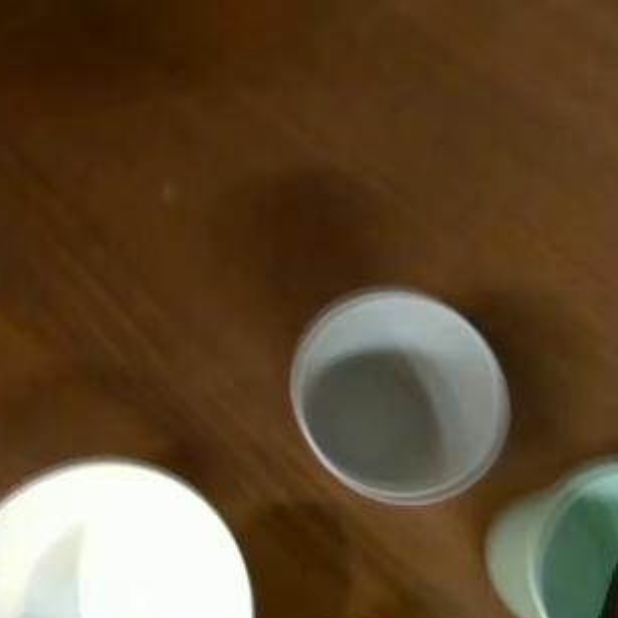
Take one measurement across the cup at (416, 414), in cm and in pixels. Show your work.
True span ≈ 8.2 cm
Edge pixels: (319, 317), (478, 476)
Span in the image = √((478 − 319)² + (476 − 317)²) = 225 px
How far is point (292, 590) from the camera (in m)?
0.302
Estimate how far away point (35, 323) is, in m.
0.328
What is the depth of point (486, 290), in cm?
34.3
